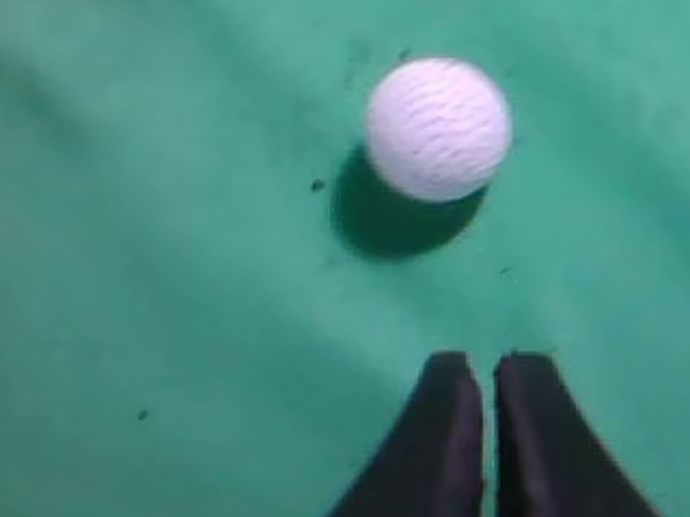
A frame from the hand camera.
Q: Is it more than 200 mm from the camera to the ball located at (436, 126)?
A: yes
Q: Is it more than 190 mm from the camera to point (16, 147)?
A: yes
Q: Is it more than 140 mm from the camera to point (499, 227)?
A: yes
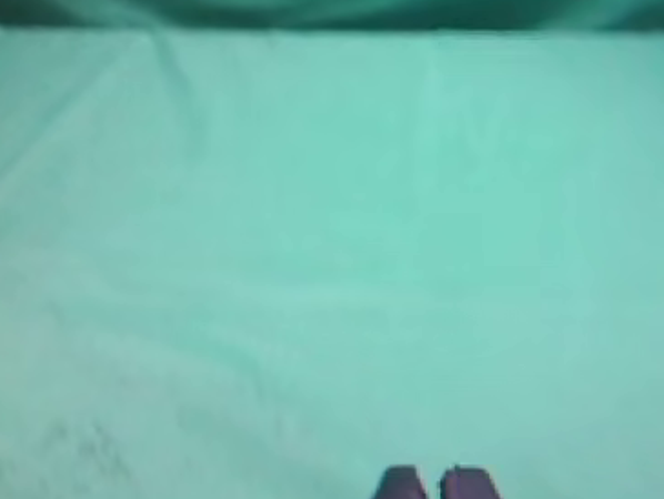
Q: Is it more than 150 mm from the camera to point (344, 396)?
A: yes
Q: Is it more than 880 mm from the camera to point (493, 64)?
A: no
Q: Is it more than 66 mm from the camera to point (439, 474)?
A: yes
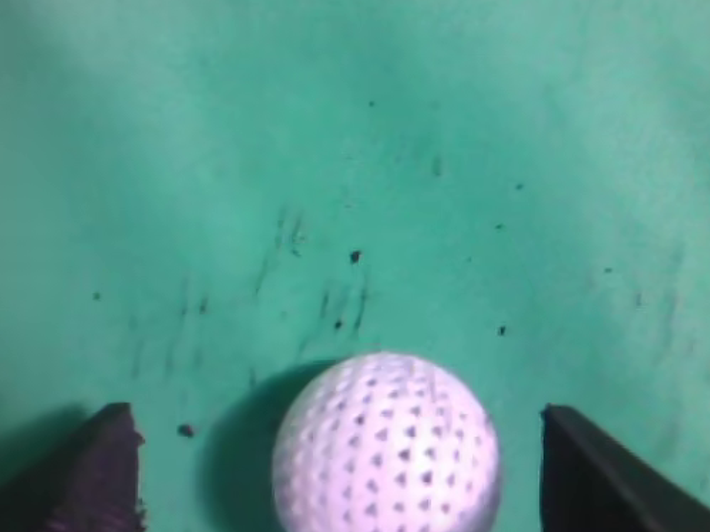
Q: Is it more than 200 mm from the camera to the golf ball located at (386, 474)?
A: no
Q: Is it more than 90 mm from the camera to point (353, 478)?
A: yes
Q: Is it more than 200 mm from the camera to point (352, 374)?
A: no
